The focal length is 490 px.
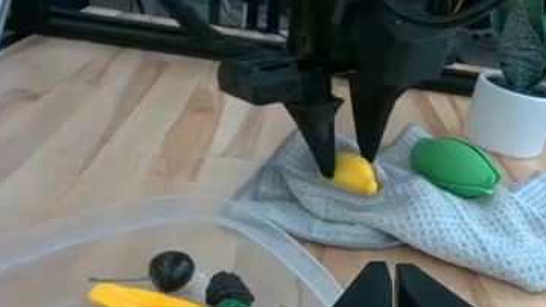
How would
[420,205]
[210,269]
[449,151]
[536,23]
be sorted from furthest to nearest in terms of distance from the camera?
[536,23], [449,151], [420,205], [210,269]

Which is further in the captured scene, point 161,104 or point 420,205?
point 161,104

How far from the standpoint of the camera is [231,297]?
10.11 inches

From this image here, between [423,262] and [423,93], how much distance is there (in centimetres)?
40.6

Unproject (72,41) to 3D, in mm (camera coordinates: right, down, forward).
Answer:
(-258, -144, 716)

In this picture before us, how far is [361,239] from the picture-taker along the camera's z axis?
0.366 meters

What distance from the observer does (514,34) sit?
1.636ft

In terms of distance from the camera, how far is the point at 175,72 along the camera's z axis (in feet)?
2.169

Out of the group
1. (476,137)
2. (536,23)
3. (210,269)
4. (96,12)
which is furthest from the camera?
(96,12)

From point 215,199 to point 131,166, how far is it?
100mm

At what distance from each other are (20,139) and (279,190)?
0.758 ft

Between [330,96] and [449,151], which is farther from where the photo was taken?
[449,151]

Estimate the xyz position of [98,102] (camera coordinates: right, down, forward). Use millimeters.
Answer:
(-176, -51, 552)

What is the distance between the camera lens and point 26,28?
28.35 inches

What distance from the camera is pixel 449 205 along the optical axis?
1.228 feet

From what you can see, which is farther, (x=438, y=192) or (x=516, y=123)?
(x=516, y=123)

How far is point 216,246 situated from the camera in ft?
1.148

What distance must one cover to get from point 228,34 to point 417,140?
1.354ft

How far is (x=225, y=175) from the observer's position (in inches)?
17.53

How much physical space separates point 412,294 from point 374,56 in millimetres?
256

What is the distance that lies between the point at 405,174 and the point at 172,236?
19.5cm

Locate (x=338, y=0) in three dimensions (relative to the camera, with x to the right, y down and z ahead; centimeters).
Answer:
(4.1, -9.2, 30.6)

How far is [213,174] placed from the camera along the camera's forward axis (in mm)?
446
